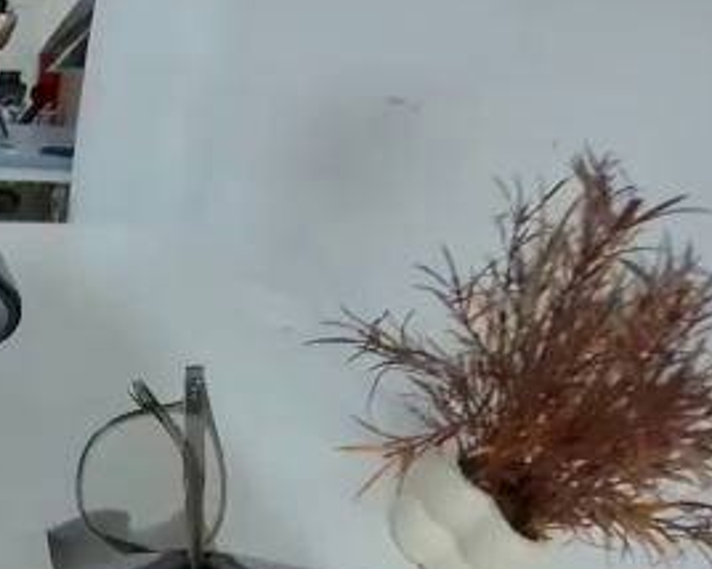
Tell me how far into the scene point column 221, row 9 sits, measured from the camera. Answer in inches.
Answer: 25.5
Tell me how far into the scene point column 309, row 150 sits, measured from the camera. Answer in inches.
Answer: 20.2
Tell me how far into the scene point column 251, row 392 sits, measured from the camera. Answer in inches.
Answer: 13.5
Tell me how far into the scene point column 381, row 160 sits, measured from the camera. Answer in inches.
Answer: 17.2
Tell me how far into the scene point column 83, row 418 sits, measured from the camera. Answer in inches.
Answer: 9.1
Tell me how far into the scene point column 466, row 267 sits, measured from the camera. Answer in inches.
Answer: 14.8
